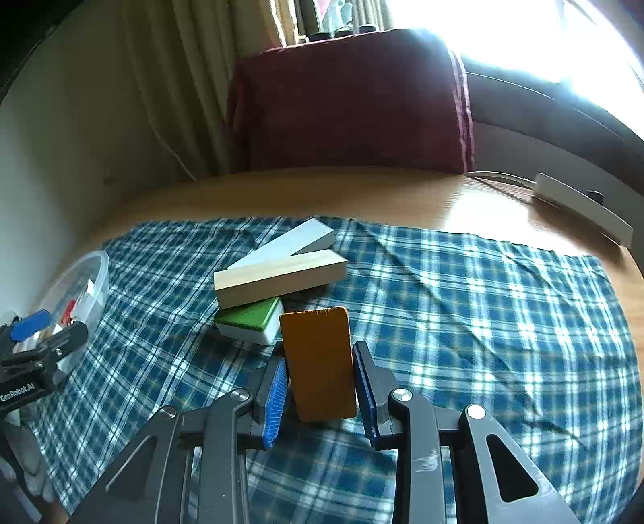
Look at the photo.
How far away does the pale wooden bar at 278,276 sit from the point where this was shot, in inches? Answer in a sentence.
From where the picture was taken, the pale wooden bar at 278,276 is about 6.0 inches away.
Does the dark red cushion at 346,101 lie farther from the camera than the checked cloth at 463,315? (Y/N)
Y
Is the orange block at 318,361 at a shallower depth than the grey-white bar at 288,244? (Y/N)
Y
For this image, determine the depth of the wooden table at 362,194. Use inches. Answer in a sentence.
The wooden table at 362,194 lies at roughly 10.9 inches from the camera.
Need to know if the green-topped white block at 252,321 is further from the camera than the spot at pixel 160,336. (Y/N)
N
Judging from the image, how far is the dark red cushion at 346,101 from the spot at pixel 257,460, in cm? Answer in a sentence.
The straight-line distance between the dark red cushion at 346,101 and the spot at pixel 257,460 is 43.2 centimeters.
